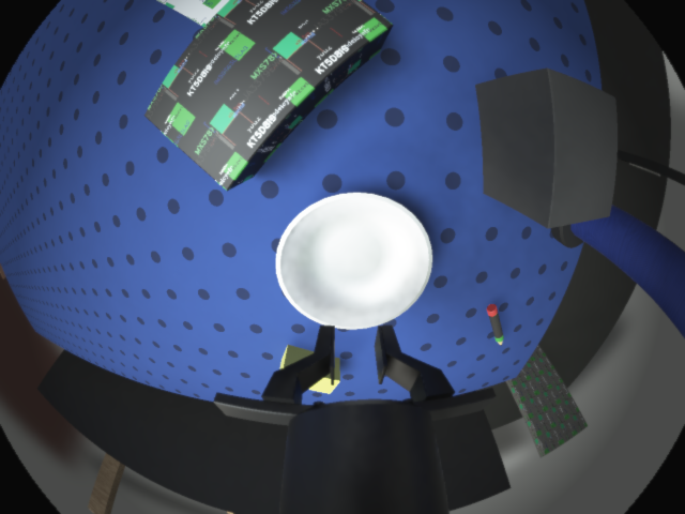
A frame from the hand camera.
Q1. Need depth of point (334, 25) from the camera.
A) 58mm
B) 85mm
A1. B)

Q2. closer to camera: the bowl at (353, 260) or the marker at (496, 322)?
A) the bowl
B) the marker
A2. A)

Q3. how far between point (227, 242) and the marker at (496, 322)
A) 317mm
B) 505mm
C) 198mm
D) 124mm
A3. A)

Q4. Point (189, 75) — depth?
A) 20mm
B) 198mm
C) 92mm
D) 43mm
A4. C)

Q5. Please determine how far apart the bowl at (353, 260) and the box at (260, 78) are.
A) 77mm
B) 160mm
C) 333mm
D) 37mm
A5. B)

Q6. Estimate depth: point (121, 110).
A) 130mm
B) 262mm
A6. A)

